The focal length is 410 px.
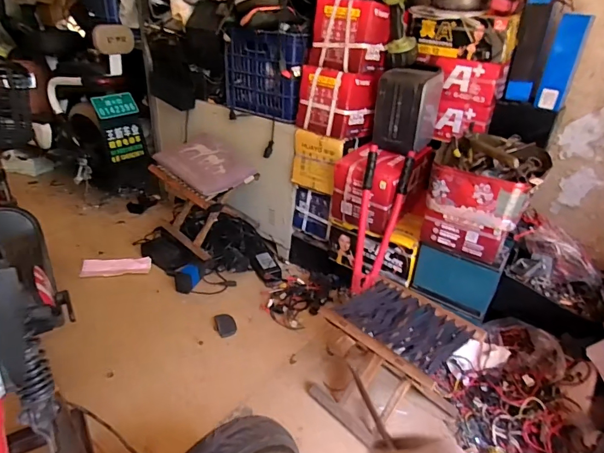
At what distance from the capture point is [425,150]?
1.378m

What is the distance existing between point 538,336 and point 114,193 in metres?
1.997

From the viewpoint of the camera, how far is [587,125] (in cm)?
132.1

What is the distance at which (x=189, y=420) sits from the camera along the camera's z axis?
3.387ft

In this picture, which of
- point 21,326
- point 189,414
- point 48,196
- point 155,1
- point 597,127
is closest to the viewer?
point 21,326

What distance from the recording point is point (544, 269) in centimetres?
124.8

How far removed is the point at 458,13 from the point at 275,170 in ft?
2.536

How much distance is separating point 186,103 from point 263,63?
18.44 inches

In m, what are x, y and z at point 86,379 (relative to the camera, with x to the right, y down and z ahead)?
(-0.556, 0.396, 1.052)

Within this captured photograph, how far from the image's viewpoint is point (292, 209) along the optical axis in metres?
1.565

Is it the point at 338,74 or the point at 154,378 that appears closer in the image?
the point at 154,378

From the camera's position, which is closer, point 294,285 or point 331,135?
point 331,135

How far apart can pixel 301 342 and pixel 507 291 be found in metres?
0.662

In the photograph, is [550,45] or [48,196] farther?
[48,196]

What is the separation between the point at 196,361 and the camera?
118.4cm

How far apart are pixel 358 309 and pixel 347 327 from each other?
0.161m

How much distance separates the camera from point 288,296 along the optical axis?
1.425 m

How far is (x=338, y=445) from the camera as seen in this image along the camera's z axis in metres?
0.992

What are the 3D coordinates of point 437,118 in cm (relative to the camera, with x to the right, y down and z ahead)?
(46.0, -36.6, 137.9)

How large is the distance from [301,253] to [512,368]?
0.819m

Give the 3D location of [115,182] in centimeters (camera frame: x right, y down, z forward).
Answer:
(-91.2, -21.5, 198.9)

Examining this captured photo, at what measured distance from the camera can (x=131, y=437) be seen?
96.0 centimetres

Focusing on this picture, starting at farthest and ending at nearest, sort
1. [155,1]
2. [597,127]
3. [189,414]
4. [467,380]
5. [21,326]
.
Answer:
[155,1]
[597,127]
[467,380]
[189,414]
[21,326]
